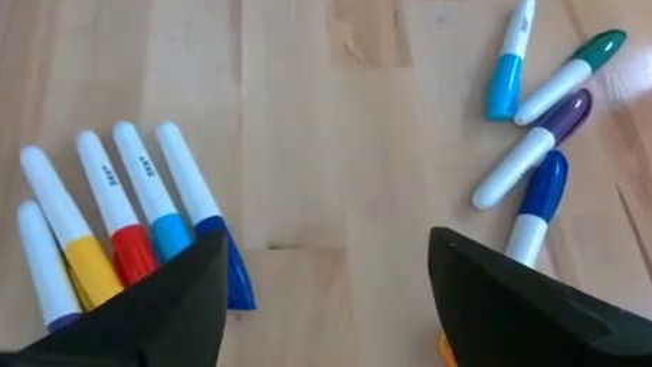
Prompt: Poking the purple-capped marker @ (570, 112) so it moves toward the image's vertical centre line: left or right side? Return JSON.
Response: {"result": "right"}

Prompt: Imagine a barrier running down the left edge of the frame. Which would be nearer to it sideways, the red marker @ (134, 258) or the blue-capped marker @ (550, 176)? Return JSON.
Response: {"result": "the red marker"}

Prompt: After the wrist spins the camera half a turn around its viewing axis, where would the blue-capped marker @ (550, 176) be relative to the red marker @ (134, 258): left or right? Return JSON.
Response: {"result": "left"}

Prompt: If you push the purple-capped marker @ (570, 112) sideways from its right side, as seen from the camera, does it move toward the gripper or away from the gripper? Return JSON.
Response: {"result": "toward the gripper"}

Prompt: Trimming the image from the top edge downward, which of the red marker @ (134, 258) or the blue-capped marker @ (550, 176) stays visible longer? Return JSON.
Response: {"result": "the red marker"}

